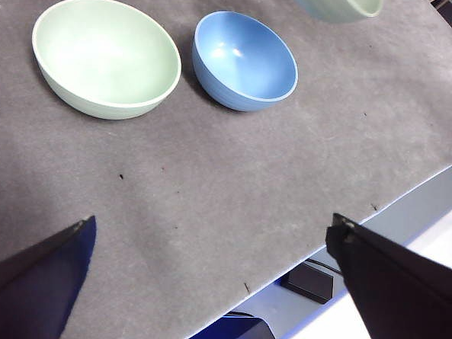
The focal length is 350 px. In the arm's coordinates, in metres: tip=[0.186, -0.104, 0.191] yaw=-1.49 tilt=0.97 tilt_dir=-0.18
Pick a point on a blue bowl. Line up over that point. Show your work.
Blue bowl: pixel (244, 65)
Going straight down, the gripper lands at: (130, 307)
Gap right in the picture ~ 0.111 m
Gap up in the picture ~ 0.308 m
Picture right, in the arm's axes = (cos(yaw), sin(yaw)) = (cos(-1.49), sin(-1.49)) = (0.081, -0.997)
Picture up, in the arm's axes = (-sin(yaw), cos(yaw)) = (0.997, 0.081)
Move = gap right * picture right + gap up * picture up = 0.111 * (0.081, -0.997) + 0.308 * (0.997, 0.081) = (0.316, -0.086) m
Goal = tip + move = (0.186, -0.104) + (0.316, -0.086) = (0.502, -0.190) m
Length of the move = sqrt(0.316**2 + (-0.086)**2) = 0.327 m
Already lined up (within 0.02 m)? 0.327 >= 0.02, so no
